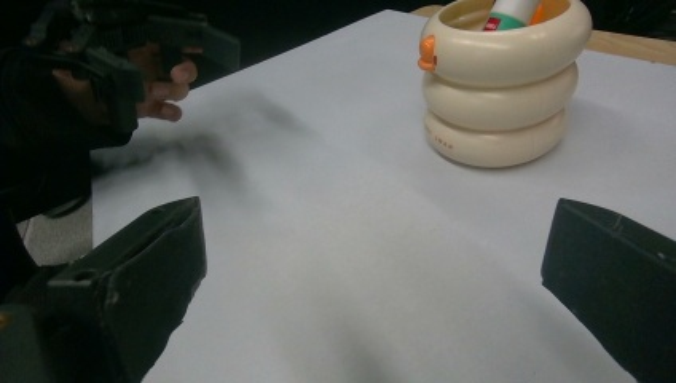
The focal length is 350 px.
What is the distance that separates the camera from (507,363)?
16.1 centimetres

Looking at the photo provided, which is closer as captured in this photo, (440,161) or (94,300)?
(94,300)

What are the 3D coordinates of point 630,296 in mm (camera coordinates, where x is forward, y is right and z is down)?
(62, 53, 19)

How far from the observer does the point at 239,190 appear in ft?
0.993

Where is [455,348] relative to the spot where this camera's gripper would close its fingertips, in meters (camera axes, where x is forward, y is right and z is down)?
(0.058, 0.049, 0.071)

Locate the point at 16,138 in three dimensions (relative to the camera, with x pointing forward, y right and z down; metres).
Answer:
(0.293, -0.273, -0.045)

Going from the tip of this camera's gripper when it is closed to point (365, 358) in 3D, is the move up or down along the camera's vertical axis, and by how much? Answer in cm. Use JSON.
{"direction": "down", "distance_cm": 7.8}

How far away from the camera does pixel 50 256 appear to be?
125.9 cm

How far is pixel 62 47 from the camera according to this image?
230 mm

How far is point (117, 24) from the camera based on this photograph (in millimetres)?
265

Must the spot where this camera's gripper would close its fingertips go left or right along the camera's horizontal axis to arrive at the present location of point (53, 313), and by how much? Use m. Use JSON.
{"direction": "left", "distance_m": 0.055}

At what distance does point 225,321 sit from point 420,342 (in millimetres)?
114

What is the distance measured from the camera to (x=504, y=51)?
19.5 cm

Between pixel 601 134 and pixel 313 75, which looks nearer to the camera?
pixel 601 134

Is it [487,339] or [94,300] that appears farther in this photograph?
[487,339]

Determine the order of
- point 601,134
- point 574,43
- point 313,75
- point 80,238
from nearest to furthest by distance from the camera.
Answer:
point 574,43, point 601,134, point 313,75, point 80,238

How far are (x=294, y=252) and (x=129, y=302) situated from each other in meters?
0.178

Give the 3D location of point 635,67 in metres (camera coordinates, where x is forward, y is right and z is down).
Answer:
(0.317, 0.274, -0.114)

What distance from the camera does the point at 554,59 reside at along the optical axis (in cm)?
20.0

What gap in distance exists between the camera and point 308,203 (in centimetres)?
27.1

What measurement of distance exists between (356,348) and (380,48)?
1.337 feet

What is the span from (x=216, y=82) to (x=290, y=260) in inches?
14.66

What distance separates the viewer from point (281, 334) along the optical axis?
0.639 feet

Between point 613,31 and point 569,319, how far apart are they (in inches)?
69.68

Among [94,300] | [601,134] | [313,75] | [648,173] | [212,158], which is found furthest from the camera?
[313,75]

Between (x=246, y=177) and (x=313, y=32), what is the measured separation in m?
0.399

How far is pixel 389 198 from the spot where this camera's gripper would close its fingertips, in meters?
0.148
